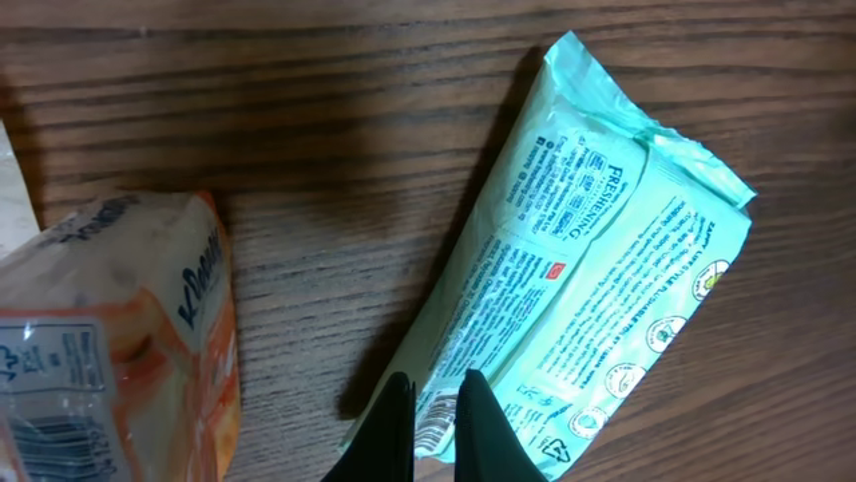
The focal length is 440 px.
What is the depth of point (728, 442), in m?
0.199
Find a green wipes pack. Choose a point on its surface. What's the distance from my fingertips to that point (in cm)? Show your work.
Where the fingertips would meet: at (426, 396), depth ≈ 9.5 cm
Green wipes pack: at (595, 252), depth ≈ 11.1 cm
Ahead = object depth - fingertip depth = 11.1 - 9.5 = 1.6 cm
Right of the fingertips ≈ 4.3 cm
Down from the fingertips ≈ -3.1 cm
Total distance = sqrt(ahead^2 + right^2 + down^2) = sqrt(1.6^2 + 4.3^2 + (-3.1)^2) = 5.5 cm
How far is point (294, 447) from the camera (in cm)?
14.3
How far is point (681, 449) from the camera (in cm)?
19.3
